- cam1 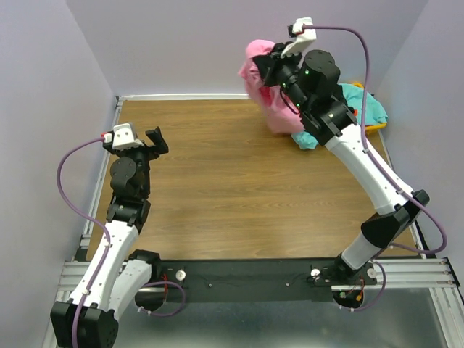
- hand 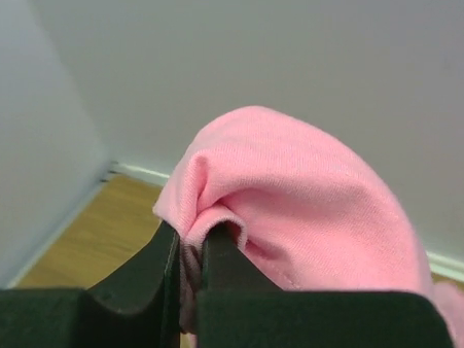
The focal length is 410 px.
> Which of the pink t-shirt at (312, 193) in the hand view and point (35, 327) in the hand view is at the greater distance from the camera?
pink t-shirt at (312, 193) in the hand view
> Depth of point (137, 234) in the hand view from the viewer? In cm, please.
74.9
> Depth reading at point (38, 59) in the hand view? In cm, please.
73.8
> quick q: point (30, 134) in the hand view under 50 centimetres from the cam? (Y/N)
N
